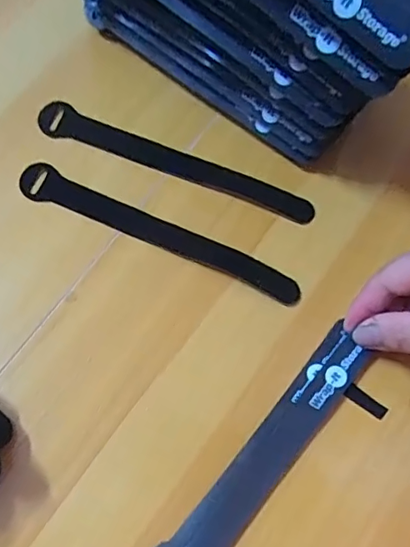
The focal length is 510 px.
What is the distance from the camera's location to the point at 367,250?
0.360 metres

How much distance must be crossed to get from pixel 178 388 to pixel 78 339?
0.069 m

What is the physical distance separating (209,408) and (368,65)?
206mm

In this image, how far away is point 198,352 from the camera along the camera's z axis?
0.320m

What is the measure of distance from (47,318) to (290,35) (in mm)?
211

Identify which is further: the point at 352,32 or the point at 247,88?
the point at 247,88

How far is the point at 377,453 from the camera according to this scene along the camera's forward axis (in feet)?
1.002

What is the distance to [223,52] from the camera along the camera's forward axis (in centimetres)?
33.7

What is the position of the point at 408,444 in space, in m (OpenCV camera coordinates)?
(0.123, 0.104, 0.310)

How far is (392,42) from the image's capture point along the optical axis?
280 mm

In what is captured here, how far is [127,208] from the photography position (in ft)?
1.139

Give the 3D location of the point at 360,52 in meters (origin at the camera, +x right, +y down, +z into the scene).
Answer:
(0.078, -0.111, 0.289)

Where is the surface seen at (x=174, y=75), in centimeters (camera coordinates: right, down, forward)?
(-2.3, -13.7, 38.4)

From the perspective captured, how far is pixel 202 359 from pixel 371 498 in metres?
0.129

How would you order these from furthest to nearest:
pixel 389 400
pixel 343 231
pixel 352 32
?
pixel 343 231
pixel 389 400
pixel 352 32

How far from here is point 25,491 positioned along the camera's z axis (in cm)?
27.0

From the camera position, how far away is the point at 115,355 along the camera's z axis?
30.9cm

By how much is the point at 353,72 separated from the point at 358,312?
13.1 centimetres

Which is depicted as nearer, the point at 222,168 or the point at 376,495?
the point at 376,495

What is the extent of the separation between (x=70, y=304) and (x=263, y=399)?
0.136 m

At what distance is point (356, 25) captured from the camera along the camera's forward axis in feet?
0.922

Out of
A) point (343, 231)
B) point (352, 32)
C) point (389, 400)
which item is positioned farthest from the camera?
point (343, 231)

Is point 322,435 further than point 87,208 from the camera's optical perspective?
No
